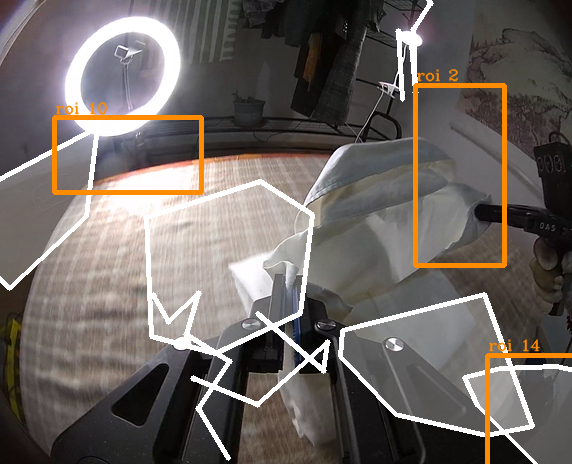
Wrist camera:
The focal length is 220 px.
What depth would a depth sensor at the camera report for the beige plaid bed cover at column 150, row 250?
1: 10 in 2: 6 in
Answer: 1
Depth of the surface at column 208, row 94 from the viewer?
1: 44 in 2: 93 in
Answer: 1
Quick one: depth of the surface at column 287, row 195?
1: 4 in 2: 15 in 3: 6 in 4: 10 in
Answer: 2
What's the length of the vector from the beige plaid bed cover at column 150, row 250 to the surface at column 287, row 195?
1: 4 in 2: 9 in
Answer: 2
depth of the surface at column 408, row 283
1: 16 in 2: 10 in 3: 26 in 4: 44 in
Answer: 2
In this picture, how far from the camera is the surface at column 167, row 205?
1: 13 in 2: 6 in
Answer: 1
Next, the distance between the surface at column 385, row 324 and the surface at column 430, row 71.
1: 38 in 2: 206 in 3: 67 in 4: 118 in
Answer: 3
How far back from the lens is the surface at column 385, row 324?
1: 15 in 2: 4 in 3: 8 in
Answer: 3
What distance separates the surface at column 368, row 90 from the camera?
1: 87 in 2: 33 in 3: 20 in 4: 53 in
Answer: 4
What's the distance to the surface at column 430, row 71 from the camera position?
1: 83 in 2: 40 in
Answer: 2
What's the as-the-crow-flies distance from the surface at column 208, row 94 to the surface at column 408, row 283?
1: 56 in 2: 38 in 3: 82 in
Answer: 1
